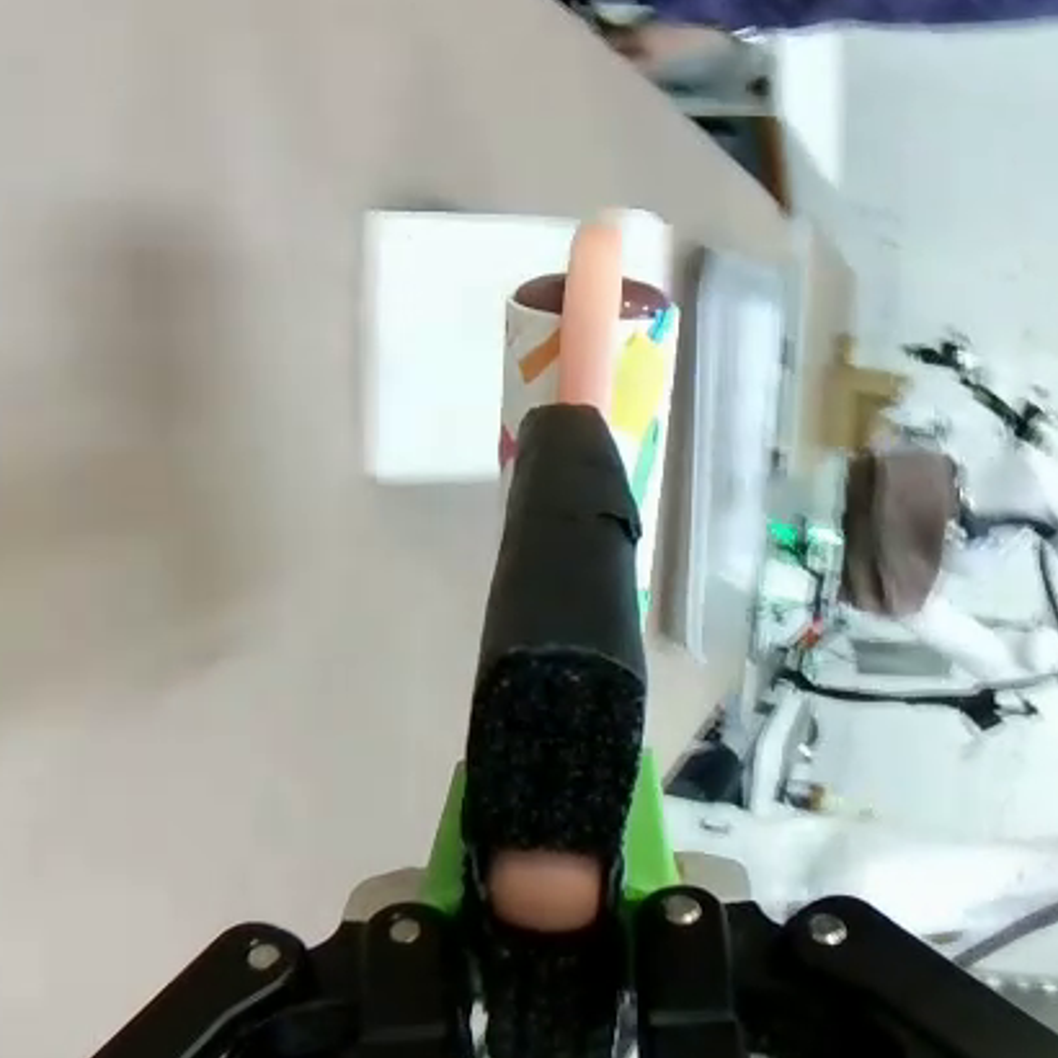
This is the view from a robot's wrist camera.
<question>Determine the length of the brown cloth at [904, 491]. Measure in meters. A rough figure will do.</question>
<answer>0.14 meters</answer>
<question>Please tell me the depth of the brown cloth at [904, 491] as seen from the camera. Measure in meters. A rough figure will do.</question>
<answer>0.77 meters</answer>
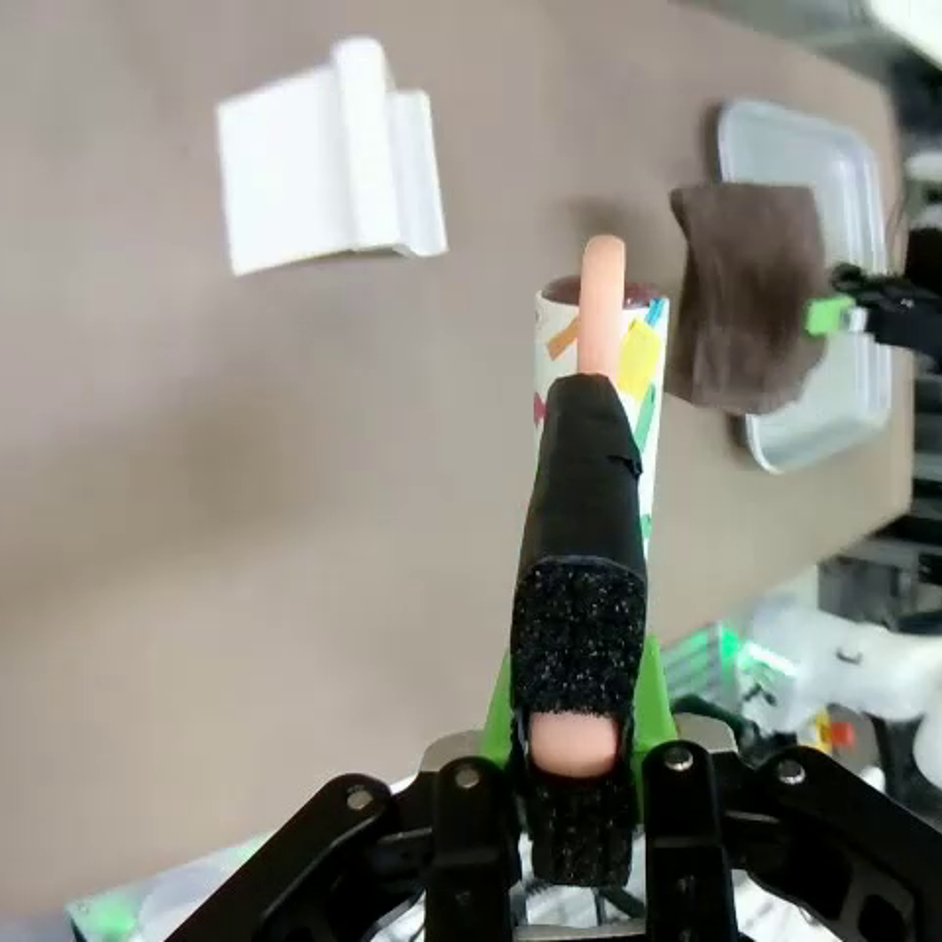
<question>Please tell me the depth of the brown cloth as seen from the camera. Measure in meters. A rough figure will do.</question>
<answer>0.44 meters</answer>
